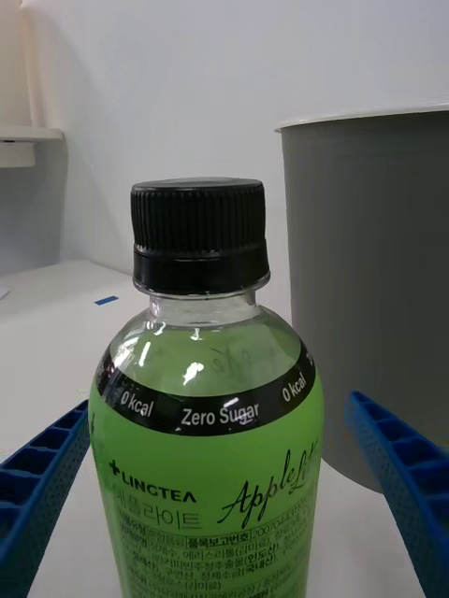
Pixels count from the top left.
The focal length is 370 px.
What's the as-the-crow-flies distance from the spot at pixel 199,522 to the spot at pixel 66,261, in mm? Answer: 870
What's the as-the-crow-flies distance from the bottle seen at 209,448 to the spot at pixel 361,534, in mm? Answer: 200
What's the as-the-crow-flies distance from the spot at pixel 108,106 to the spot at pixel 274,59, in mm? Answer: 338
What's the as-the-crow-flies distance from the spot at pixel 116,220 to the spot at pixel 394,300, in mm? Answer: 600
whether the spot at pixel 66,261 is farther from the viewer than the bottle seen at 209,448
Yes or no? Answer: yes
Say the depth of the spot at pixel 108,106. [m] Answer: 0.609
